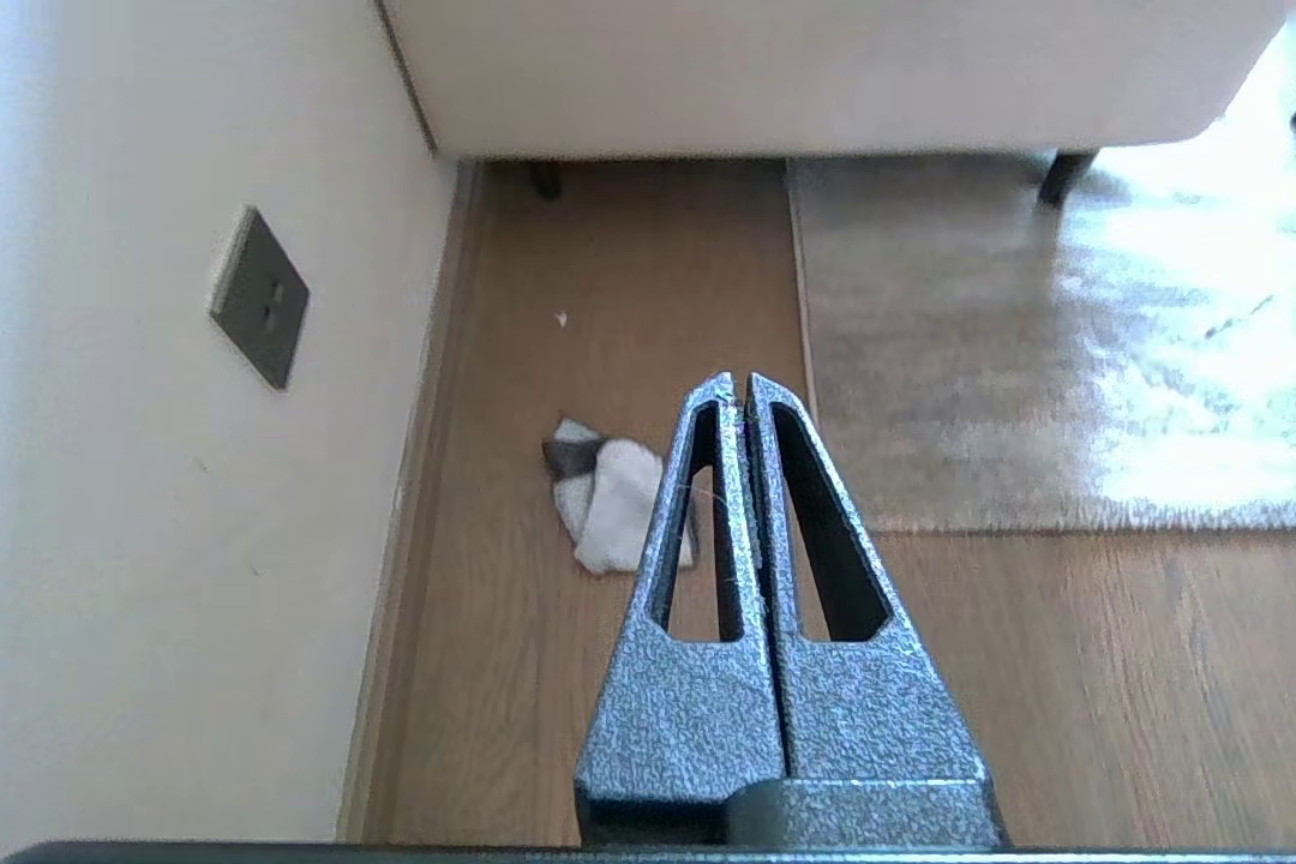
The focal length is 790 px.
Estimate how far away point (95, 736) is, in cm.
34.8
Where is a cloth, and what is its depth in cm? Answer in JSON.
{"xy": [611, 504], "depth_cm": 76.3}
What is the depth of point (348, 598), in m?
0.62
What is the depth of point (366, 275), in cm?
66.1
